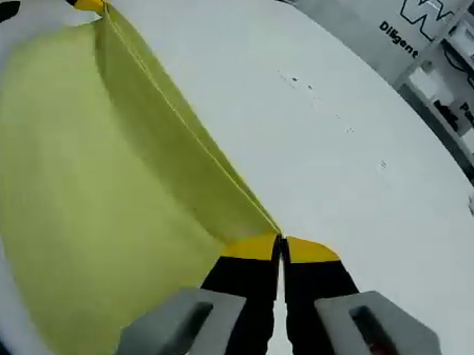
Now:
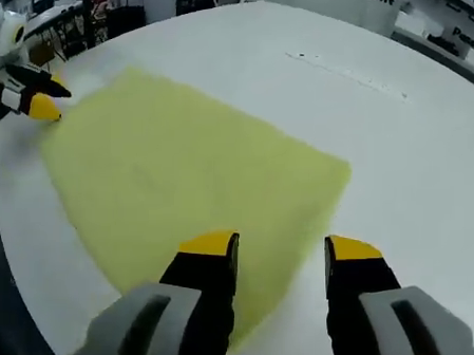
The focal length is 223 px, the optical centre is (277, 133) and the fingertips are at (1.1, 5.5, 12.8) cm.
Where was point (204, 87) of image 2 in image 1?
[177, 69]
